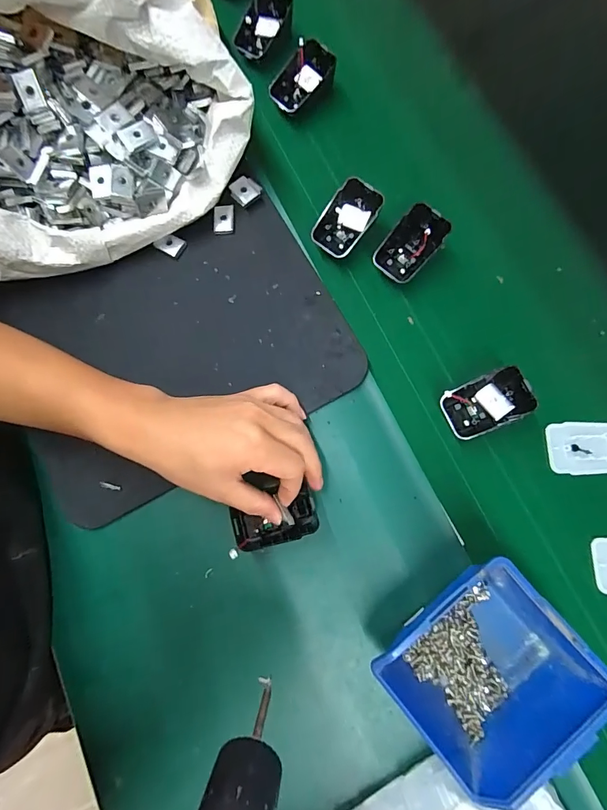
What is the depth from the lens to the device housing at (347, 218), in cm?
38.7
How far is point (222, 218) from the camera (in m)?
0.40
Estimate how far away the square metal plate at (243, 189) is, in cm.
40.2
